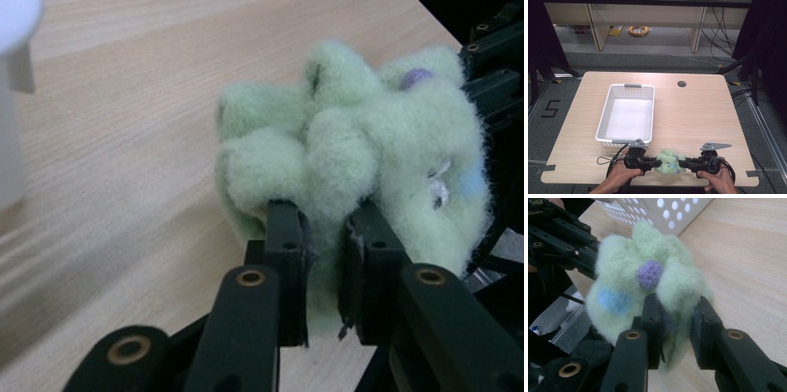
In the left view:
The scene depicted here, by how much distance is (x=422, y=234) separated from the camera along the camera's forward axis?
8.7 cm

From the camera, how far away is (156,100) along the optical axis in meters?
0.17

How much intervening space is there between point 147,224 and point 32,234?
0.122ft

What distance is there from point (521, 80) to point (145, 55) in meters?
0.17

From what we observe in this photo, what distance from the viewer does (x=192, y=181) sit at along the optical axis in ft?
0.52

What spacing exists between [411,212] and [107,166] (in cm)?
11.6

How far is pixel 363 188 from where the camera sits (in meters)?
0.08

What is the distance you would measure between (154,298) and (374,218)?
8.8 centimetres

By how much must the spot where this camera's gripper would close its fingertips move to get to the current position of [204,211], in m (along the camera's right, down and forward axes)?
(-0.043, -0.001, 0.042)

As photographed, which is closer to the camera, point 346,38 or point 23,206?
point 23,206

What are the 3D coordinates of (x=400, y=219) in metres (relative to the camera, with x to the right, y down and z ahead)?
(0.035, 0.006, 0.087)

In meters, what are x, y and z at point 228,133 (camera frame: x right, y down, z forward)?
(-0.010, -0.018, 0.105)

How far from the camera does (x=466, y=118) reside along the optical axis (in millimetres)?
85

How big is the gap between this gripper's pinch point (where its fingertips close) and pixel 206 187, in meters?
0.07

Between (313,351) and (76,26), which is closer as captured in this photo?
(313,351)

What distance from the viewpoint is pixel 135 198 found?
14.5 centimetres

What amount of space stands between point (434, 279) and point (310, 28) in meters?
0.24

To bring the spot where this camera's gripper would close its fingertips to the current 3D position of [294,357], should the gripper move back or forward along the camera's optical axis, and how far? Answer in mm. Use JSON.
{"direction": "forward", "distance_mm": 29}

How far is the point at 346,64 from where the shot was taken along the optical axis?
91 mm

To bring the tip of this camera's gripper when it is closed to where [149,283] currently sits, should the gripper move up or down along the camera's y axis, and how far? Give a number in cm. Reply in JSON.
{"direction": "down", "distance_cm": 2.4}

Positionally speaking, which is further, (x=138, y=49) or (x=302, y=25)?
(x=302, y=25)

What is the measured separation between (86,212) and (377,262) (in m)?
0.11

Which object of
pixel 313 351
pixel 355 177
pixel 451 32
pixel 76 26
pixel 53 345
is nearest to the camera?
pixel 355 177

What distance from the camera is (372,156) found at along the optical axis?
0.262 feet

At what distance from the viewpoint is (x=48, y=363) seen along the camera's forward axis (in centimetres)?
11.0

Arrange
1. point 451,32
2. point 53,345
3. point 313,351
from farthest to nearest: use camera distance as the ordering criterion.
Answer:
point 451,32 > point 313,351 > point 53,345

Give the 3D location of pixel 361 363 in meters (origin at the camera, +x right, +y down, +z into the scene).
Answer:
(0.043, 0.073, 0.151)
